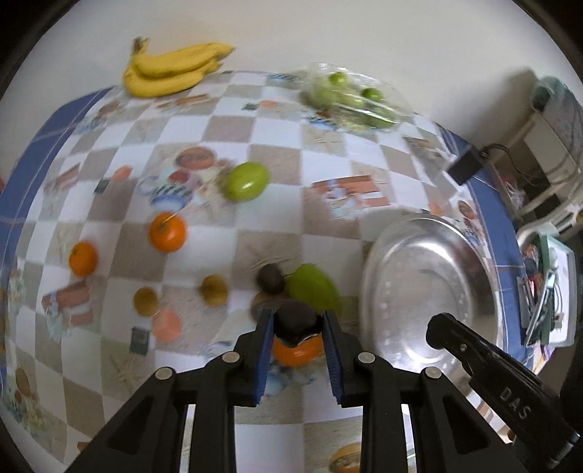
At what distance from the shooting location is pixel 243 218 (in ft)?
0.72

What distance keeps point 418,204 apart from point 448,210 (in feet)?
0.25

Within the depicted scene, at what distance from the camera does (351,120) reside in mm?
322

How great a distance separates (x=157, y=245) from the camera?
0.17 meters

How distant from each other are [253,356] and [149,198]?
218 mm

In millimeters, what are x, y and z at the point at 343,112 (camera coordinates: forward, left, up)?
(314, -81, 240)

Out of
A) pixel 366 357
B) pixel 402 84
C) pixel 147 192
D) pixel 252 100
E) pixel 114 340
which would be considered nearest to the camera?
pixel 366 357

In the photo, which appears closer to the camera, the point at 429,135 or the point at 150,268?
the point at 150,268

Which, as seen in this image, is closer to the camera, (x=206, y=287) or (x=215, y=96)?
(x=206, y=287)

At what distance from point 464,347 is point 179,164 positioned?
0.32 m

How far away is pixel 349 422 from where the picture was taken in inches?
6.54

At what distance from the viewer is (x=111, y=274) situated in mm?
169

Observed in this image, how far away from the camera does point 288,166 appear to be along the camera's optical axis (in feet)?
0.83

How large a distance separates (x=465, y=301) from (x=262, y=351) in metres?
0.30

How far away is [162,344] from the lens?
0.16m

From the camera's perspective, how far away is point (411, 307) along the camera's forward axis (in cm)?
22.3

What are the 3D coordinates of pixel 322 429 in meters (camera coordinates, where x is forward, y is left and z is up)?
(0.160, -0.024, -0.159)

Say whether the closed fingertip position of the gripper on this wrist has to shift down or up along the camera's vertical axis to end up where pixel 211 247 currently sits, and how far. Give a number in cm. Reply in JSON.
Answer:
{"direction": "up", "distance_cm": 4.3}

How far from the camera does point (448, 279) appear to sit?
248 mm

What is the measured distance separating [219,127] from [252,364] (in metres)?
0.30

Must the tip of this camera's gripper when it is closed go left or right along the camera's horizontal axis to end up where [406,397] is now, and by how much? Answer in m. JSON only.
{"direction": "right", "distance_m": 0.042}

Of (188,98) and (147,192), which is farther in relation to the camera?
(188,98)

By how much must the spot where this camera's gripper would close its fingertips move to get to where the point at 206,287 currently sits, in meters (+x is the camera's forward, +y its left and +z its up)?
(0.039, 0.071, 0.010)

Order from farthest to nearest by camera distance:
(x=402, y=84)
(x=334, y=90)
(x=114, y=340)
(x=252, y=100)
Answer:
1. (x=402, y=84)
2. (x=252, y=100)
3. (x=334, y=90)
4. (x=114, y=340)

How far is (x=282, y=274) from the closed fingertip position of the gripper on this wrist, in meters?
0.07

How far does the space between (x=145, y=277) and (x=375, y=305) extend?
22.8 cm

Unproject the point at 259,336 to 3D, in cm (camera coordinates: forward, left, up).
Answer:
(9.7, 1.6, -3.7)
